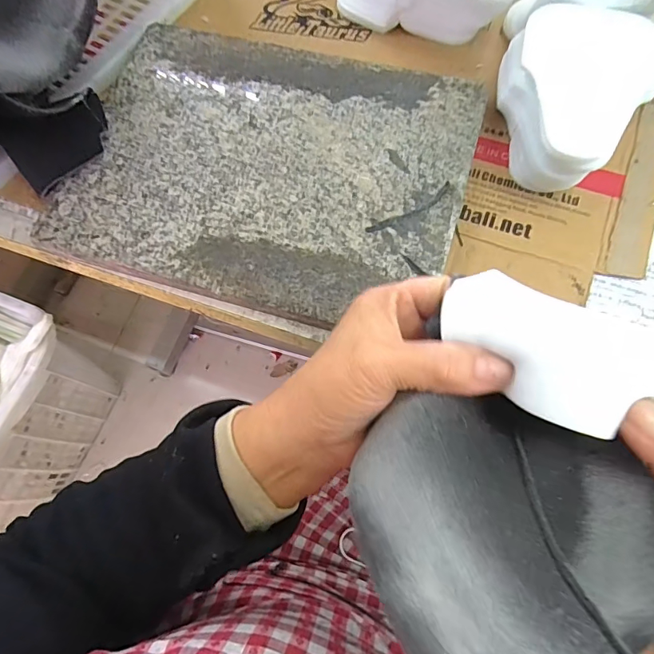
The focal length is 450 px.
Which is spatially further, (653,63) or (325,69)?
(325,69)

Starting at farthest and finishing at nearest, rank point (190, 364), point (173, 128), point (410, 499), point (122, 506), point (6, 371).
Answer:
point (190, 364)
point (6, 371)
point (173, 128)
point (122, 506)
point (410, 499)

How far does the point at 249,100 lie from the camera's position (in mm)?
488

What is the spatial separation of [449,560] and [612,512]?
0.303ft

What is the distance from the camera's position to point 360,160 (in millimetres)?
454

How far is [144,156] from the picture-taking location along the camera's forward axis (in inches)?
18.66

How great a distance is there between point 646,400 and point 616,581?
0.271 ft

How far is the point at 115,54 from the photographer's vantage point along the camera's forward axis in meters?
0.535

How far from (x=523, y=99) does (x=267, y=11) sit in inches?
13.58

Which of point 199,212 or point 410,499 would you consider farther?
point 199,212

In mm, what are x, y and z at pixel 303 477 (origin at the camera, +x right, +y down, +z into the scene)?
(-13, 85, 254)

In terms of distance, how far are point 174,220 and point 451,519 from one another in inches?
14.79

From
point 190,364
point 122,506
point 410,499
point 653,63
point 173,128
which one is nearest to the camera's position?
point 410,499

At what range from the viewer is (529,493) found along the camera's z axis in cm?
20.6

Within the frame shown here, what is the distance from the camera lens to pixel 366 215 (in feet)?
1.415

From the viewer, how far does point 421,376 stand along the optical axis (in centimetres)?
20.1

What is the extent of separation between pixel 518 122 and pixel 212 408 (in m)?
0.394

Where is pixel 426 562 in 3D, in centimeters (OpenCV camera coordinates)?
(3.8, 8.9, 17.1)

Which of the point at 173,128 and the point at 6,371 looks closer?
the point at 173,128

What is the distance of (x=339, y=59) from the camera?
19.66 inches

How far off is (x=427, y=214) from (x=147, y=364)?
920 mm

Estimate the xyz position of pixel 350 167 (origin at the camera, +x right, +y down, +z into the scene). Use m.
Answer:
(0.024, -0.158, 0.452)

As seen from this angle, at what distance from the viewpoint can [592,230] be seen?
436 mm
